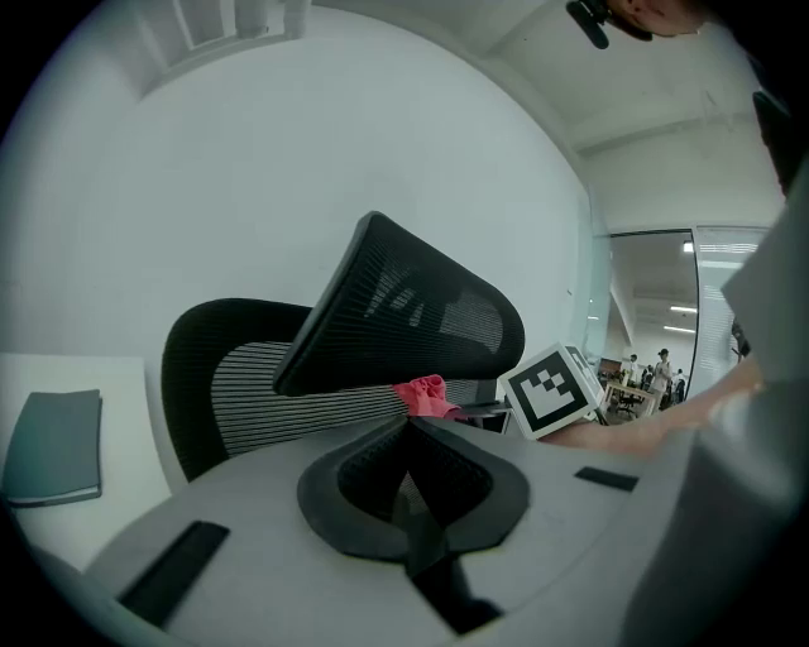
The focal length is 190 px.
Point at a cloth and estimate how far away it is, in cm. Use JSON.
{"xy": [427, 396], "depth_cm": 23.9}
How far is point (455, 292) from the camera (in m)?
0.25
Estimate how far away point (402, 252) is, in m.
0.17
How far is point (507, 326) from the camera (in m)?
0.30
